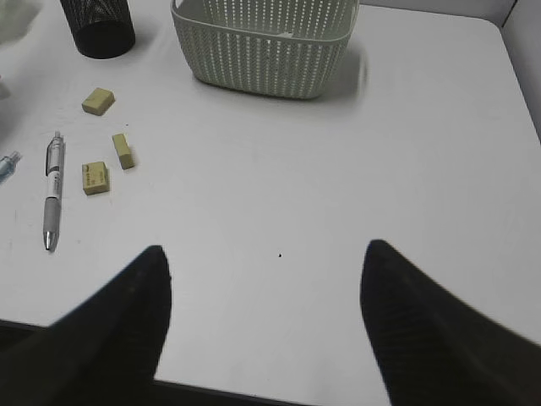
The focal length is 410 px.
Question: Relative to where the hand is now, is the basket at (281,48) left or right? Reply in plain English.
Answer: The lateral correction needed for the basket at (281,48) is to the right.

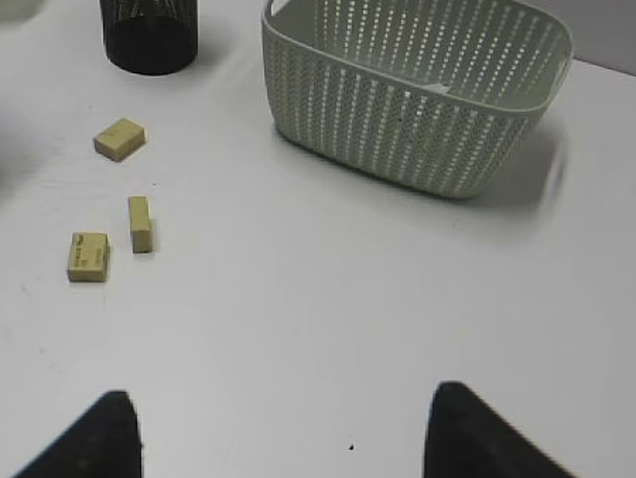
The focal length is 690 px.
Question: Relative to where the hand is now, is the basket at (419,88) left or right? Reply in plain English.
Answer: The lateral correction needed for the basket at (419,88) is to the right.

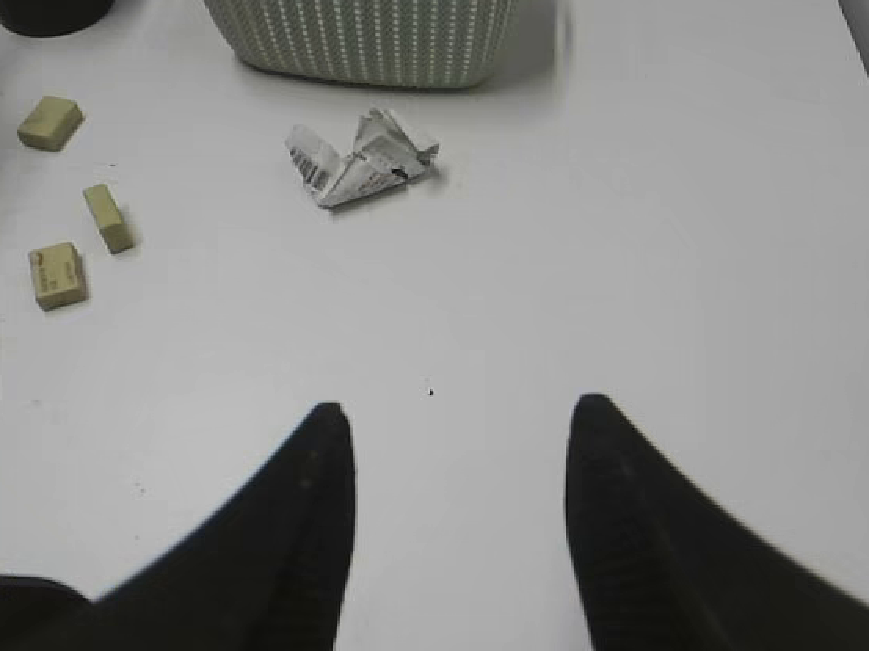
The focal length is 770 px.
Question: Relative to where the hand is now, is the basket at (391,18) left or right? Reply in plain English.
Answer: The lateral correction needed for the basket at (391,18) is to the left.

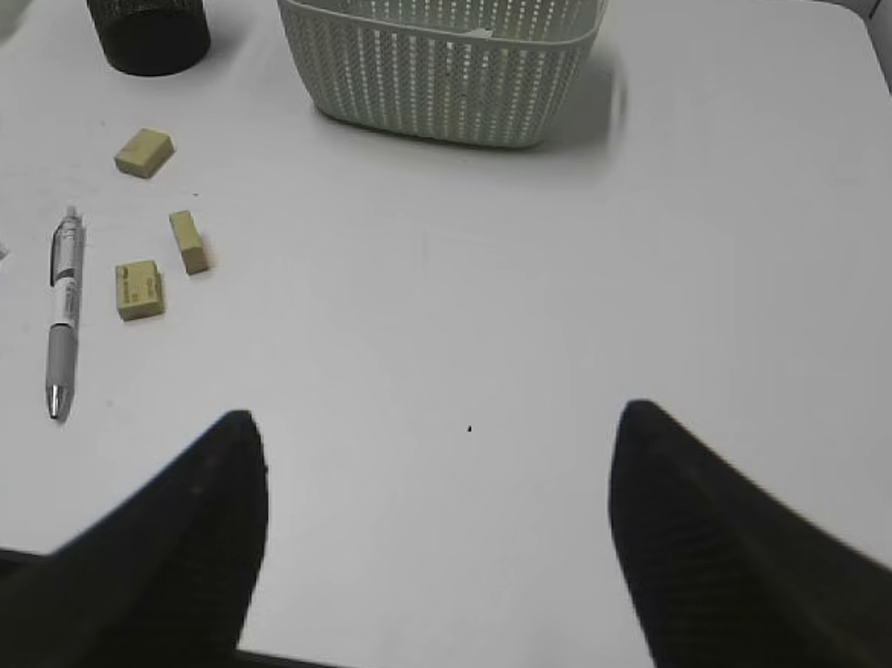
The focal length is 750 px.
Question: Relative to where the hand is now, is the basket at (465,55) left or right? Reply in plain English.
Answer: The lateral correction needed for the basket at (465,55) is to the right.

